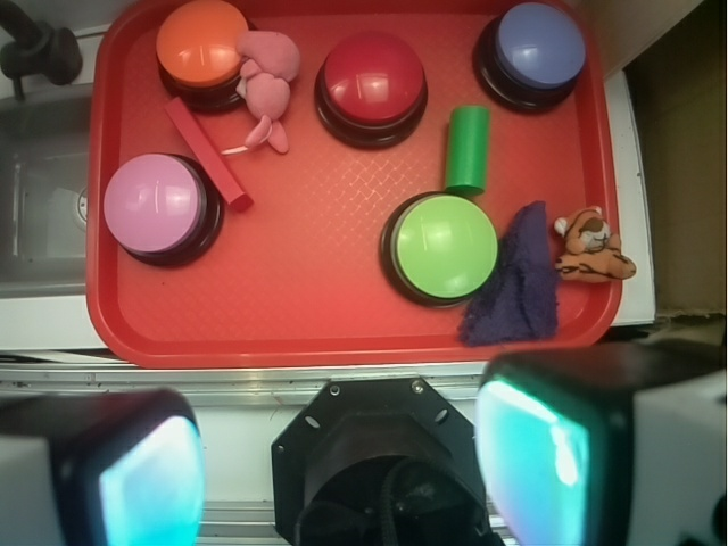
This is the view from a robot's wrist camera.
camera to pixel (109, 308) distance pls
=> 0.281 meters
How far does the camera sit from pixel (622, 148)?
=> 0.303 meters
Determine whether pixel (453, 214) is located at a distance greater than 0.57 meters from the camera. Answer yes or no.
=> no
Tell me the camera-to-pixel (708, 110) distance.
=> 0.251 meters
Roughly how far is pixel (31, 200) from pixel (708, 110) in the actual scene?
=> 0.545 meters
